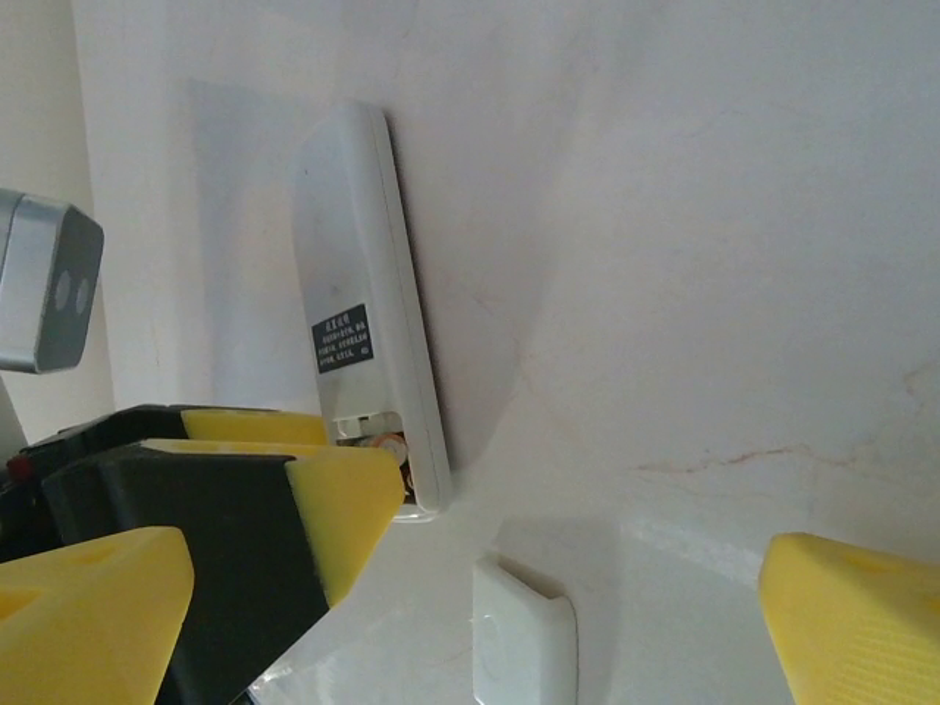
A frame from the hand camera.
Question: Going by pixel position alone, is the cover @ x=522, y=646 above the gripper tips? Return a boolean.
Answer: False.

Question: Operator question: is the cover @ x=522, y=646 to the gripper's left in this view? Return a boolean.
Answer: false

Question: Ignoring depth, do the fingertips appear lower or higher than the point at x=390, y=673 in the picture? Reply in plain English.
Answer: The fingertips are higher in the picture.

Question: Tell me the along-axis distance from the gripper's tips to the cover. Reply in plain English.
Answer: For the fingertips to be even with the cover, the arm must advance 3.5 cm.

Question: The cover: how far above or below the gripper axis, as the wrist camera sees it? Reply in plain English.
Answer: According to the wrist camera, the cover sits relative to the claw's center line at 6.9 cm down.

